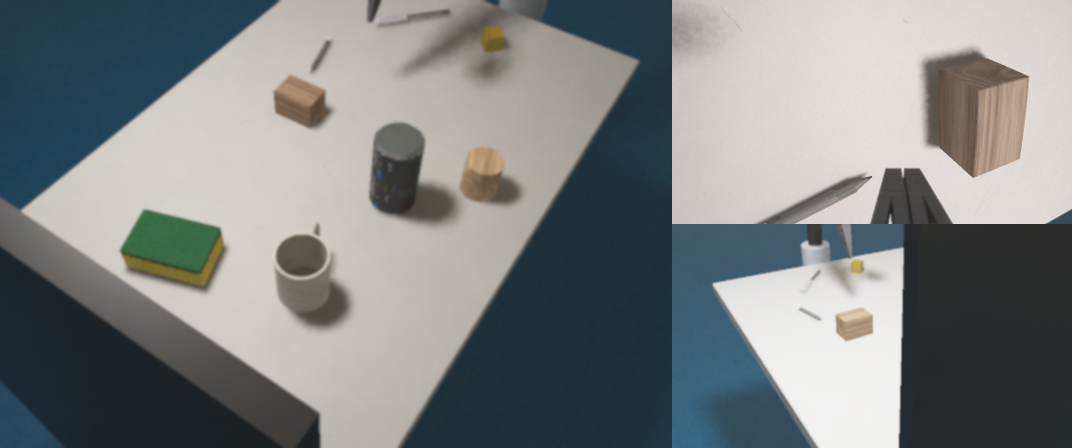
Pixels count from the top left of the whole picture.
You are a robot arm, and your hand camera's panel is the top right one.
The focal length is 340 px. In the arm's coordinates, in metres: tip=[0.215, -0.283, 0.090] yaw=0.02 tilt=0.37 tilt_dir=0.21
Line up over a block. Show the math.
Block: pixel (982, 114)
Where the gripper would land: (810, 65)
Offset right in the picture ≈ 0.096 m
Offset up in the picture ≈ -0.028 m
Picture right, in the arm's axes = (cos(yaw), sin(yaw)) = (cos(0.02), sin(0.02)) = (1.000, 0.020)
Picture up, in the arm's axes = (-sin(yaw), cos(yaw)) = (-0.020, 1.000)
Move = offset right × picture right + offset up × picture up = 0.096 × (1.000, 0.020) + (-0.028) × (-0.020, 1.000) = (0.097, -0.026) m
Target = tip + move = (0.215, -0.283) + (0.097, -0.026) = (0.312, -0.309) m
Distance to move = √(0.097² + (-0.026)²) = 0.100 m
Lined up to begin with (within 0.02 m)? 0.100 ≥ 0.02, so no
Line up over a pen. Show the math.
Pen: pixel (810, 207)
Where the gripper would land: (810, 65)
Offset right in the picture ≈ -0.009 m
Offset up in the picture ≈ -0.100 m
Picture right, in the arm's axes = (cos(yaw), sin(yaw)) = (cos(0.02), sin(0.02)) = (1.000, 0.020)
Picture up, in the arm's axes = (-sin(yaw), cos(yaw)) = (-0.020, 1.000)
Move = offset right × picture right + offset up × picture up = -0.009 × (1.000, 0.020) + (-0.100) × (-0.020, 1.000) = (-0.007, -0.100) m
Target = tip + move = (0.215, -0.283) + (-0.007, -0.100) = (0.208, -0.383) m
Distance to move = √((-0.007)² + (-0.100)²) = 0.100 m
Lined up to begin with (within 0.02 m)? 0.100 ≥ 0.02, so no
